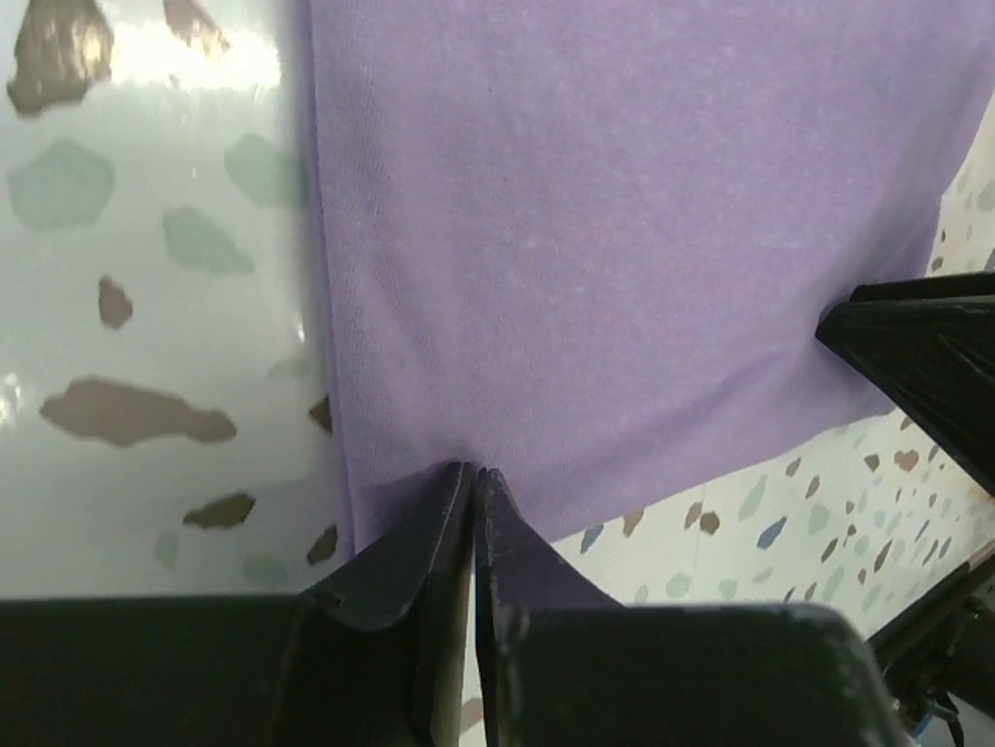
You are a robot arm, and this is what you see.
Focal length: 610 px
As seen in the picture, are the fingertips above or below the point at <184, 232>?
Below
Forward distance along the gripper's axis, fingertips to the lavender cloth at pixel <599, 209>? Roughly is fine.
5 centimeters
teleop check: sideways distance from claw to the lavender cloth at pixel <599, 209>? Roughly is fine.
Right 3 centimeters
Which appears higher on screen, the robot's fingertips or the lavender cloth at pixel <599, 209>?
The lavender cloth at pixel <599, 209>
